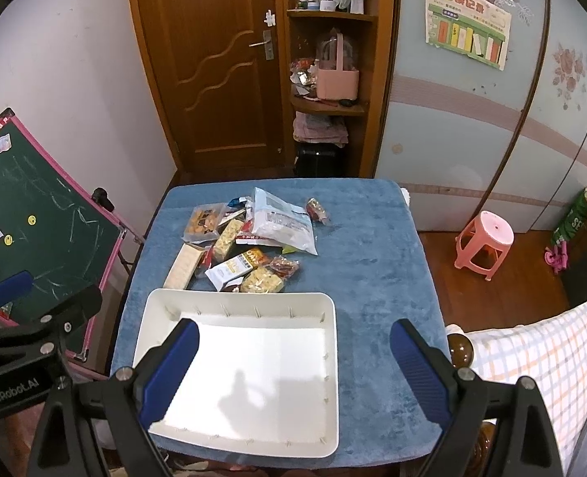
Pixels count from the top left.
Roughly how far is pixel [332, 287] from pixel [106, 150] in the actual scene? Answer in a sentence. -> The Euclidean distance from pixel [332, 287] to pixel [106, 150] measures 1.25 m.
Estimate how far from the lens pixel [249, 139] is. Answer in a sentence. -> Looking through the camera, pixel [249, 139] is about 1.64 m away.
For this image, determine the depth of pixel [472, 292]. Answer in a sentence. -> Seen from the camera, pixel [472, 292] lies at a depth of 1.13 m.
how much farther is pixel [338, 193] compared to pixel [332, 287]
Answer in a sentence. -> The depth of pixel [338, 193] exceeds that of pixel [332, 287] by 0.16 m.
Estimate the camera's range to pixel [438, 122]. Answer in a sentence. -> In this image, the depth of pixel [438, 122] is roughly 0.84 m.
